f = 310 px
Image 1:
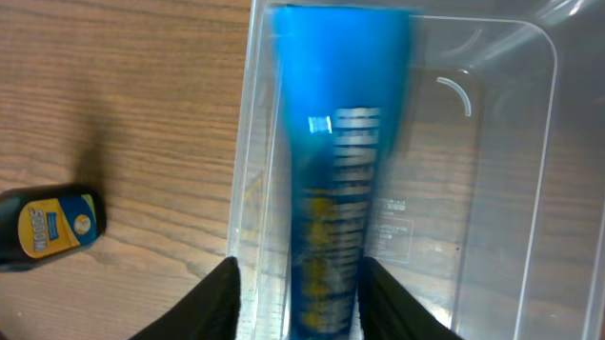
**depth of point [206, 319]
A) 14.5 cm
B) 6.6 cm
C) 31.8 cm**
B

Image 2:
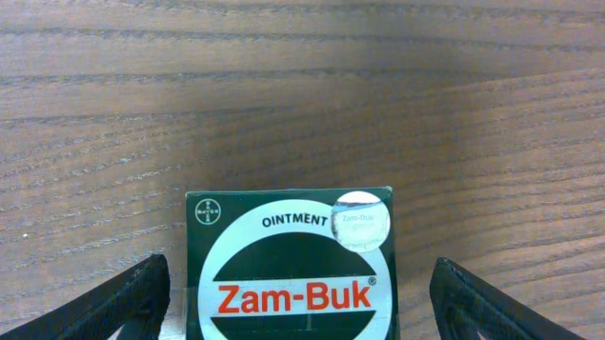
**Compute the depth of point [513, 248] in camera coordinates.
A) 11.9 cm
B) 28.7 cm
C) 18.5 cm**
A

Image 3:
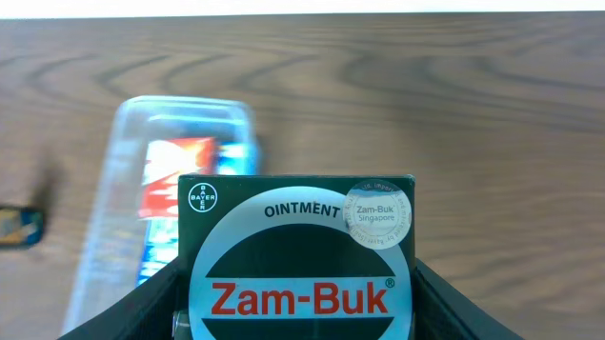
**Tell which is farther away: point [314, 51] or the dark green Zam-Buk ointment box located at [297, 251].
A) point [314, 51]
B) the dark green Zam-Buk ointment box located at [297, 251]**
A

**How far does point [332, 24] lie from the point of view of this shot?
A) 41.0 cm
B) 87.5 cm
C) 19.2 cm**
A

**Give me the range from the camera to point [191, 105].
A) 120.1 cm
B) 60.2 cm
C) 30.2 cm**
C

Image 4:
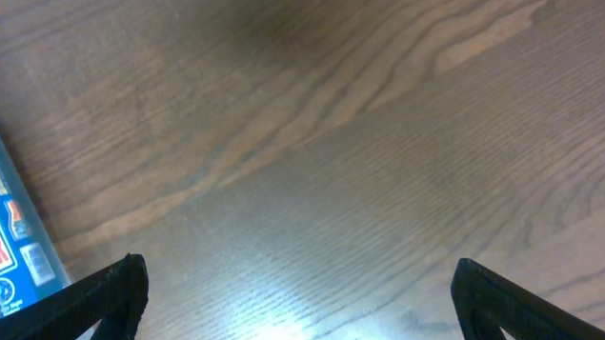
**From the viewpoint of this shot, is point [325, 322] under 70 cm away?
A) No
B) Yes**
B

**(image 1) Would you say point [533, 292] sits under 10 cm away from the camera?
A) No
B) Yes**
A

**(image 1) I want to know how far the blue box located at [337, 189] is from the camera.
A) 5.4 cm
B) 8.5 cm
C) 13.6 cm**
B

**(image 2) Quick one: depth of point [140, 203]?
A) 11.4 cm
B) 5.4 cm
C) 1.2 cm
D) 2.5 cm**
A

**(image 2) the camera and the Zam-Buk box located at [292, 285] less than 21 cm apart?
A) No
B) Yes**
B

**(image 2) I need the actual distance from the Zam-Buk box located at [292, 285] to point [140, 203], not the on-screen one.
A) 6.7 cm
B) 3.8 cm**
A

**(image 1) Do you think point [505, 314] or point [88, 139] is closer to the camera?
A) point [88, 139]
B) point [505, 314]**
B

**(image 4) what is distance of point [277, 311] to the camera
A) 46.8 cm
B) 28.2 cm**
B

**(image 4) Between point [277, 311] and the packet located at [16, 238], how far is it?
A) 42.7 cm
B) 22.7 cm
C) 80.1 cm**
B

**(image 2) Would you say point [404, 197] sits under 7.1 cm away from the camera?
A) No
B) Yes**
A

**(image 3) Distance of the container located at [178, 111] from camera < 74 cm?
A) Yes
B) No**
A

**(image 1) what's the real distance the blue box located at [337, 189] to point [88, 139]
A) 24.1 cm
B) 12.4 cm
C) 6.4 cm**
A

